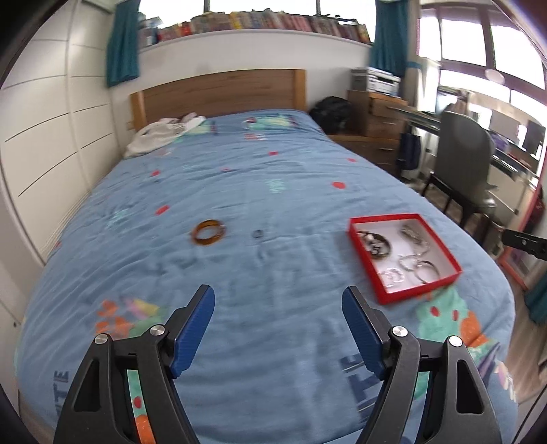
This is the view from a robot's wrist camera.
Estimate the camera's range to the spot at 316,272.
37.1 centimetres

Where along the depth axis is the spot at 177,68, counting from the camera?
122.6 centimetres

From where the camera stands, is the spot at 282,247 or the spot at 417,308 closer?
the spot at 417,308

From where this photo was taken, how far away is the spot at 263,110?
144.6 centimetres

